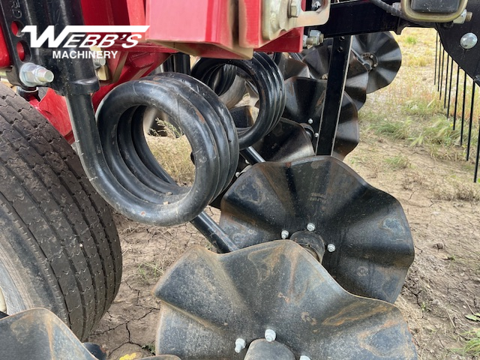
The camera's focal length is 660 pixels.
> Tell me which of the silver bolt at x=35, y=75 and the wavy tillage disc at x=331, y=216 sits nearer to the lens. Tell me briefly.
The closer one is the silver bolt.
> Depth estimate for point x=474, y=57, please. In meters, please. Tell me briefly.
Somewhere near 1.37 meters.
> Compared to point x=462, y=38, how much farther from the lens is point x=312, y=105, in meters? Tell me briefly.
by 1.12 meters
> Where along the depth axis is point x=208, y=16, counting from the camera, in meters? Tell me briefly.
Approximately 1.04 meters.
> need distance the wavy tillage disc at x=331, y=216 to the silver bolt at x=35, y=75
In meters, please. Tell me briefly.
Looks like 0.87 meters.
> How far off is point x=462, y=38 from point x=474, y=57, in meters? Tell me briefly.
My estimate is 0.05 meters.
